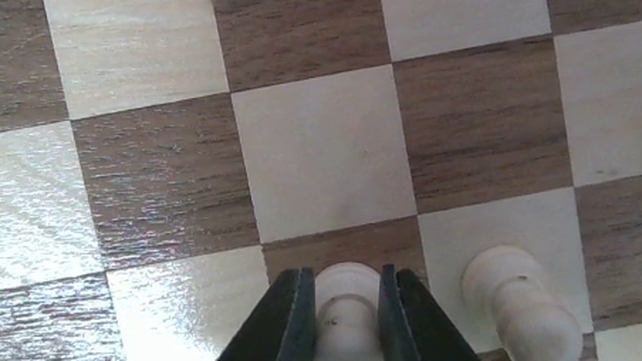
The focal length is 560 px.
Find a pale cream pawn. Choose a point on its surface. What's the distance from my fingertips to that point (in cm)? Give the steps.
Where the fingertips would meet: pixel (345, 303), depth: about 9.5 cm
Pale cream pawn: pixel (504, 289), depth: about 9.5 cm
Forward = object depth - fingertip depth = 9.5 - 9.5 = 0.0 cm
Right of the fingertips: about 2.7 cm
Down from the fingertips: about -0.2 cm
Straight-line distance = sqrt(forward^2 + right^2 + down^2) = sqrt(0.0^2 + 2.7^2 + (-0.2)^2) = 2.7 cm
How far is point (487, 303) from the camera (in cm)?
9.8
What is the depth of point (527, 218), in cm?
10.7
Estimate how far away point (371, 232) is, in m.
0.106
